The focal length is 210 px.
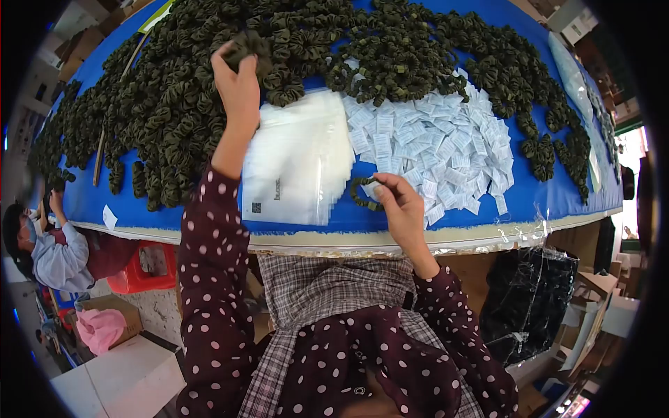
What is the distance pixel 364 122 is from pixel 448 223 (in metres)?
0.281

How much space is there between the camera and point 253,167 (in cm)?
41.7

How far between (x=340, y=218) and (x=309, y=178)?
0.101 metres

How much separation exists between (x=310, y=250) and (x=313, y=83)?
1.211ft

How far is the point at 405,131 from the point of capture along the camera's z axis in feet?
1.289

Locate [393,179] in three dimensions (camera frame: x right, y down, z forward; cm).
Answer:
(10.7, -4.0, 33.2)

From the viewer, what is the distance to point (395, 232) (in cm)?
32.7

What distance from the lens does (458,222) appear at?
40.9cm

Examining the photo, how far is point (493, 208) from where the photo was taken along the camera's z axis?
40.7 cm

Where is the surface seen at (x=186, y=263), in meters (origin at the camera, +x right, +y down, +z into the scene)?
(-0.207, 0.086, 0.257)

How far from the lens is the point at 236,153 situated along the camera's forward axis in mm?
269

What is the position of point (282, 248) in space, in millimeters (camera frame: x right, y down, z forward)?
(-91, 89, 427)

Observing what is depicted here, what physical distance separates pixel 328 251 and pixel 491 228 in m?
0.393

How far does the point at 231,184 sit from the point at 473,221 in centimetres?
49.1

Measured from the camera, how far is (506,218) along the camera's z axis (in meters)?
0.400

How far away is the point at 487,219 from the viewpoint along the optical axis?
0.405m

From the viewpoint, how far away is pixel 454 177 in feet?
1.249

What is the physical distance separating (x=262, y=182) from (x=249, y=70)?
9.31 inches
